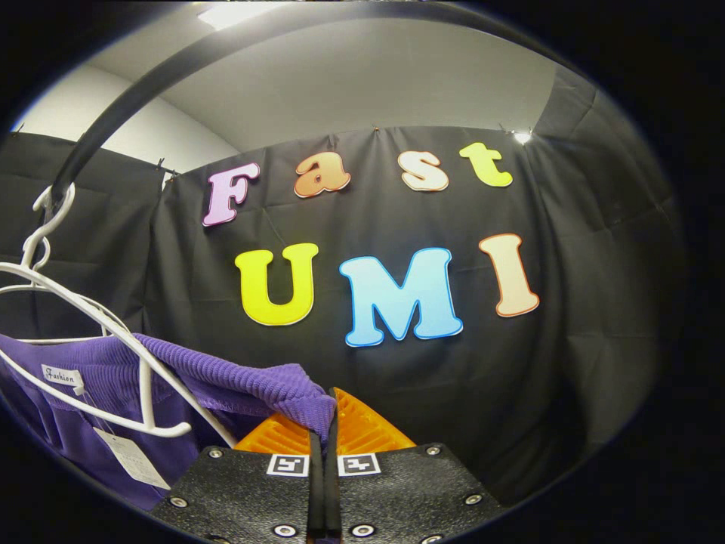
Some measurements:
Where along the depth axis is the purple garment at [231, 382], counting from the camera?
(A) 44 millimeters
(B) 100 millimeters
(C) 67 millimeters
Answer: B
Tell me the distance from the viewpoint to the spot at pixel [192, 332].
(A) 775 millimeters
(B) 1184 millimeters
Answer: A
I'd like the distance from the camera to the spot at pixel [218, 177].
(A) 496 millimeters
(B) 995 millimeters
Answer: B
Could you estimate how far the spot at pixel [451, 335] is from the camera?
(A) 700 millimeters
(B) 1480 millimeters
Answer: A
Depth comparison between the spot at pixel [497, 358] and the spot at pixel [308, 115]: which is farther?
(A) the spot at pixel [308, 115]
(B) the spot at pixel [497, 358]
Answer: A
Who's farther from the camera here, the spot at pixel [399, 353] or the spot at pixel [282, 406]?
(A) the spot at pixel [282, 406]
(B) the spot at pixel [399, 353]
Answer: B
